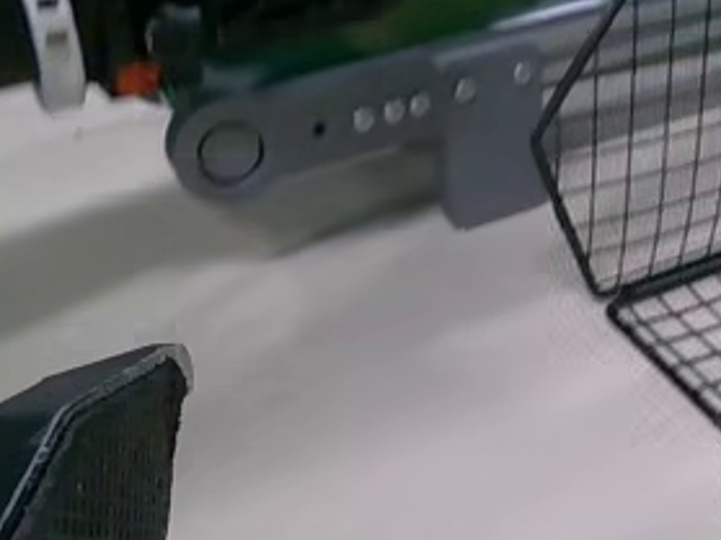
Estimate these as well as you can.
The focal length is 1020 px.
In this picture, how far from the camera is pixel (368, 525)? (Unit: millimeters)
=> approx. 271 millimeters
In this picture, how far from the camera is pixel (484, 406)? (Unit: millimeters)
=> approx. 306 millimeters
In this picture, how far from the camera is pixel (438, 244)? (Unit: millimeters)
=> approx. 389 millimeters
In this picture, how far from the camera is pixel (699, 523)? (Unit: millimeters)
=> approx. 253 millimeters
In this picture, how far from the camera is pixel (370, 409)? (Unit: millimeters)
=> approx. 313 millimeters
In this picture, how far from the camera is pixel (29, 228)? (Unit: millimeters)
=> approx. 451 millimeters
